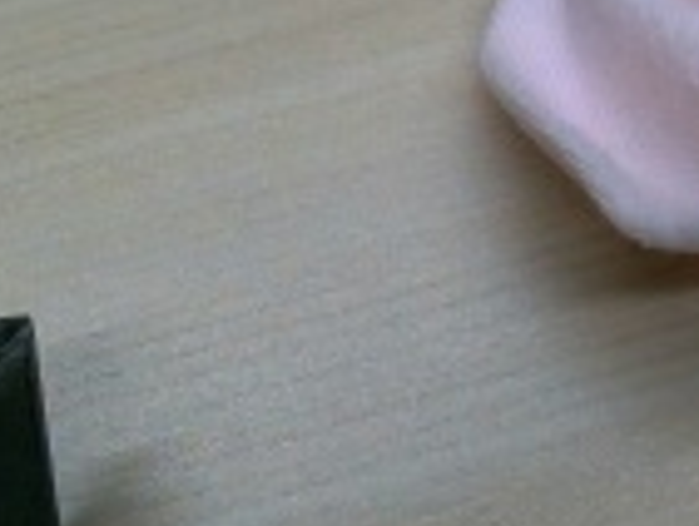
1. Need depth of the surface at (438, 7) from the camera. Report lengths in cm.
~12.6 centimetres
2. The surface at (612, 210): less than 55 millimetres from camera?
no
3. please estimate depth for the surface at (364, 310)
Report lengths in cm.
~10.9 centimetres
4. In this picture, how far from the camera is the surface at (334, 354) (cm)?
~10.7 centimetres
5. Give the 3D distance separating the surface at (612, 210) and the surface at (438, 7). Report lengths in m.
~0.037 metres
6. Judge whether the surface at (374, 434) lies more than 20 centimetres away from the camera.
no
